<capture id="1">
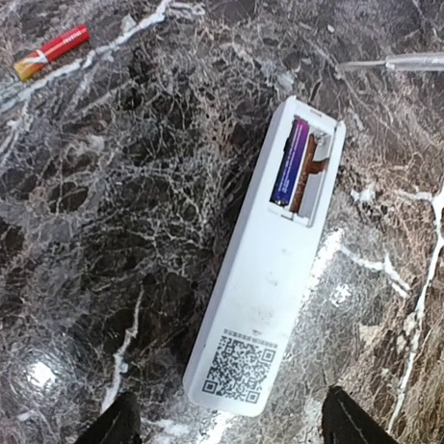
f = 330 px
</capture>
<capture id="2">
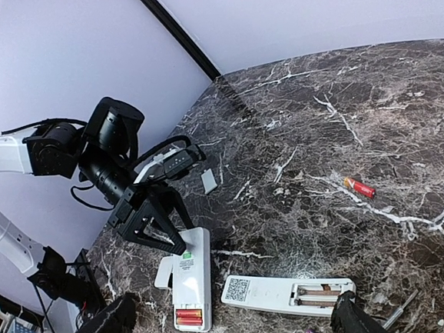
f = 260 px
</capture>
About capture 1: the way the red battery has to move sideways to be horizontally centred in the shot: right.
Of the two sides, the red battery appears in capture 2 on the right.
